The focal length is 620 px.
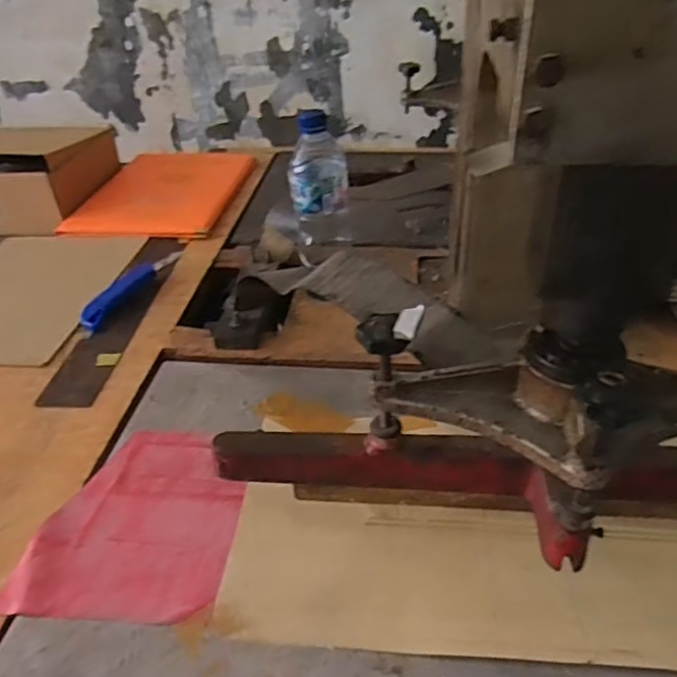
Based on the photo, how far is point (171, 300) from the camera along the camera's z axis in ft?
2.677

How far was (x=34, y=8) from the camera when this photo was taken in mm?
1709

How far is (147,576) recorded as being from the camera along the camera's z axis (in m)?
0.476

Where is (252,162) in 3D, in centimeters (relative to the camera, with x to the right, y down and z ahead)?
(-16.6, -34.2, 121.5)

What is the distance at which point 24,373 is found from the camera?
2.274 ft

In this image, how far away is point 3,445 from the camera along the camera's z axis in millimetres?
603

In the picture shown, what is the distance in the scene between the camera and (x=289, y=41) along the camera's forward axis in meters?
1.646

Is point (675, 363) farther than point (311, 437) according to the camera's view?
Yes

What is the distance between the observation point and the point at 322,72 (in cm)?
167.6

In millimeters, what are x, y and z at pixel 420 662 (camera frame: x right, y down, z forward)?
(55, 216, 412)

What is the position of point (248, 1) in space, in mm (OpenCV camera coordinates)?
(-231, -865, 1613)

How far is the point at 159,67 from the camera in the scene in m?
1.734

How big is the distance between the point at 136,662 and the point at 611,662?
0.315 metres

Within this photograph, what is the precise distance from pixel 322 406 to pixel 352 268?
0.152 meters

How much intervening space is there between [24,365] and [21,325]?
11.5 cm

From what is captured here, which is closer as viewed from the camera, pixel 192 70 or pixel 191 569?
pixel 191 569

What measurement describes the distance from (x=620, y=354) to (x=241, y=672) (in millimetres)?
321

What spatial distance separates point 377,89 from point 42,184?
3.265 ft

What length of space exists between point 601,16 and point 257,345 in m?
0.528

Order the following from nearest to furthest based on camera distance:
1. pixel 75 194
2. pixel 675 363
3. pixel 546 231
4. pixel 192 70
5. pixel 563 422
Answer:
pixel 546 231, pixel 563 422, pixel 675 363, pixel 75 194, pixel 192 70

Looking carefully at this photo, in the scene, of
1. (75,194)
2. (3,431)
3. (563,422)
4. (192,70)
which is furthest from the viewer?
(192,70)

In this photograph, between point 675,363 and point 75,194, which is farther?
point 75,194

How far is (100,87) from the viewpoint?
5.899 feet
